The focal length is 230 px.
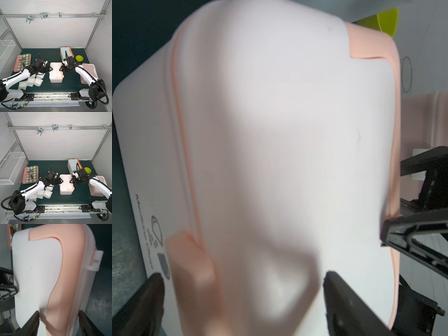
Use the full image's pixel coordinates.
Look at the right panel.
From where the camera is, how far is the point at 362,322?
0.074m

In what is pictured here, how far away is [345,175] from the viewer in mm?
114

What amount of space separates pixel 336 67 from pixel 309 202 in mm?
54

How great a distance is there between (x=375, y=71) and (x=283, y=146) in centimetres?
7.4

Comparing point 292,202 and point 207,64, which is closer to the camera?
point 207,64

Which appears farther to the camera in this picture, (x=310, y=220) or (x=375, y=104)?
(x=375, y=104)

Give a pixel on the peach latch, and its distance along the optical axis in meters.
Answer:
(192, 269), 0.083 meters

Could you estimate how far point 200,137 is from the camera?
0.242 feet

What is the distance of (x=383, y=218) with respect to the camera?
0.159 metres

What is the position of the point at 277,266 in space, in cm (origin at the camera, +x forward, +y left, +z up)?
(9.2, 0.2, -3.6)

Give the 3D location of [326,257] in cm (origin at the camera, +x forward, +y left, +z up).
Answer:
(11.3, -2.1, -3.9)

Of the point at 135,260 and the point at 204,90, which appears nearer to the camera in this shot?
the point at 204,90

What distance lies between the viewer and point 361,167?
0.125 m

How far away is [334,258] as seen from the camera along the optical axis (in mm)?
119

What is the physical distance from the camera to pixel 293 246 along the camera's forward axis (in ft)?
0.315

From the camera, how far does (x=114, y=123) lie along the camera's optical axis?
0.157m

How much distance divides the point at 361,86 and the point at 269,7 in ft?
0.199

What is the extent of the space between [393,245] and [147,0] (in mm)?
250
